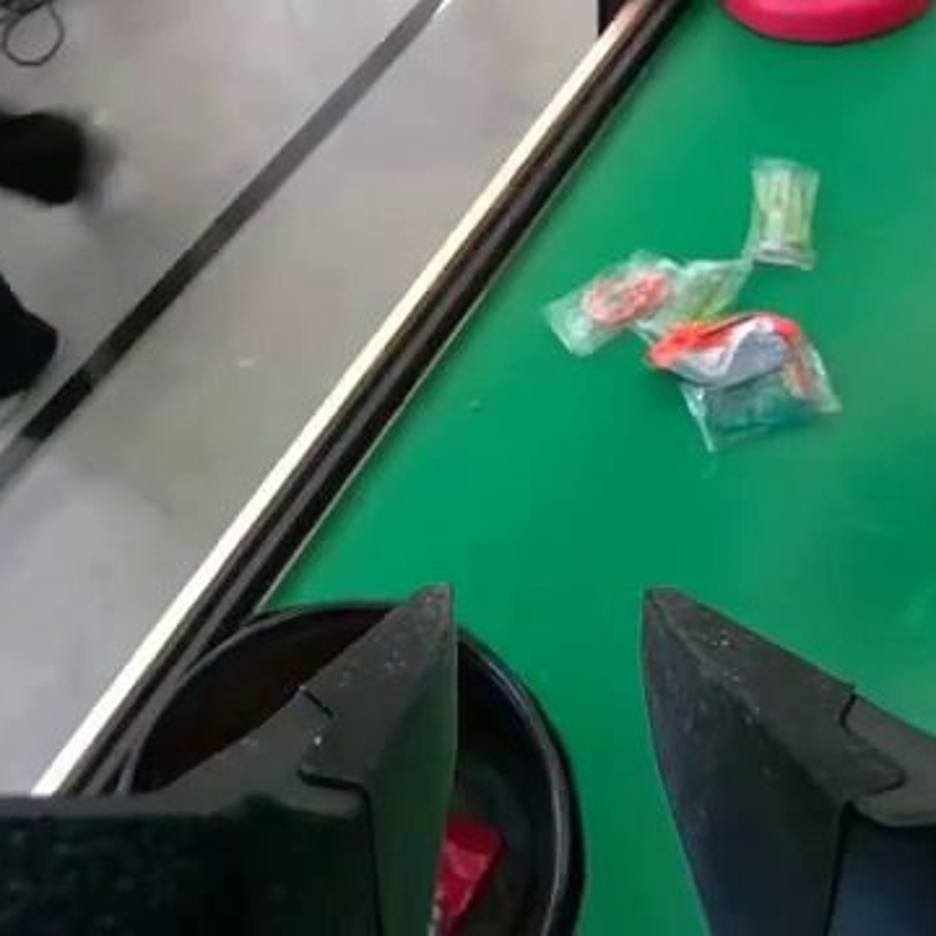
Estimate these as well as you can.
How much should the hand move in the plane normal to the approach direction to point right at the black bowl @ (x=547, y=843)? right by 1.2cm / down by 14.2cm
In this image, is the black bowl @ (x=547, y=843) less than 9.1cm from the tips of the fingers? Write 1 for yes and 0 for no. 0
